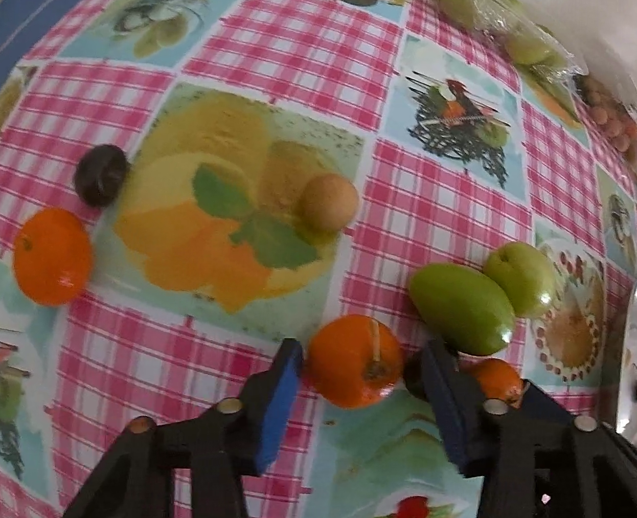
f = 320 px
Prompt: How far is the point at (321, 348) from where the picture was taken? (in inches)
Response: 4.3 in

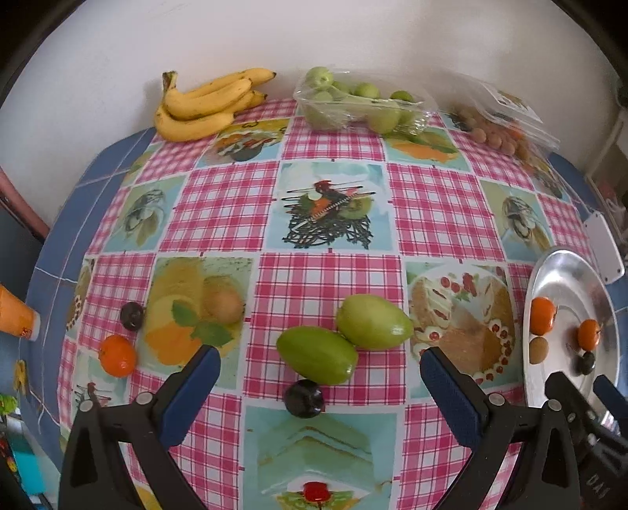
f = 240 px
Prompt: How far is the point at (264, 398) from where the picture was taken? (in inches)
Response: 6.3 in

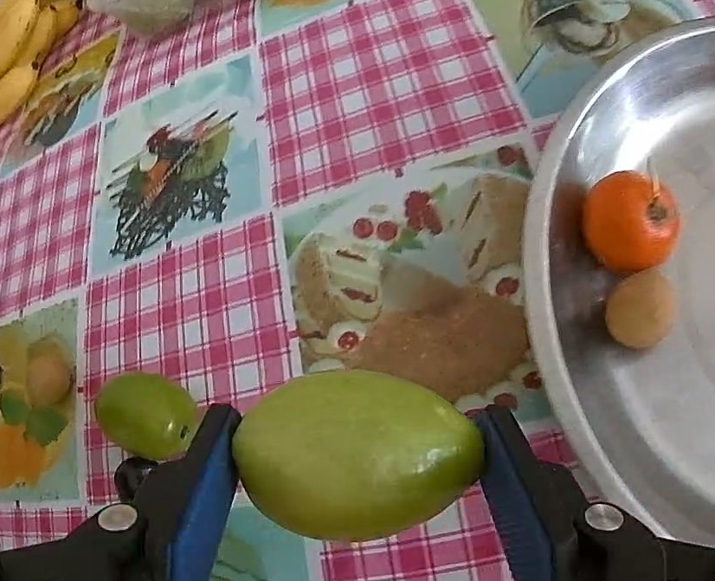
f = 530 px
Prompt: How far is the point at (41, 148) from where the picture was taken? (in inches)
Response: 13.4 in

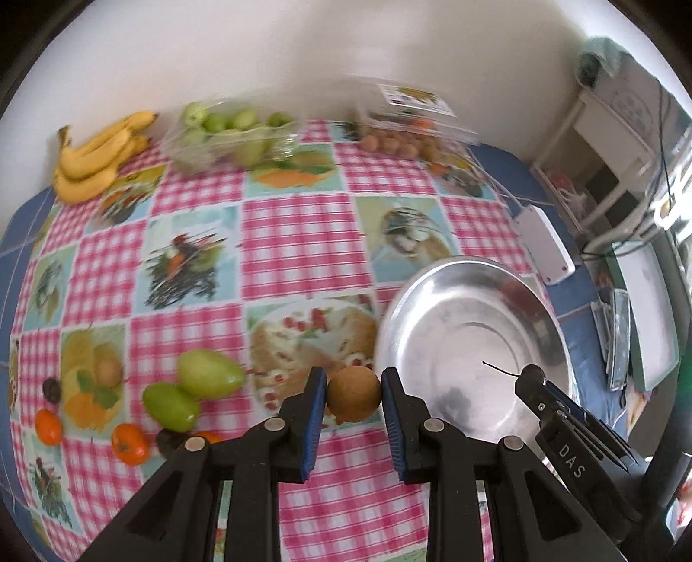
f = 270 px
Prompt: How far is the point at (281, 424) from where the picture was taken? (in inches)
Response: 3.0 in

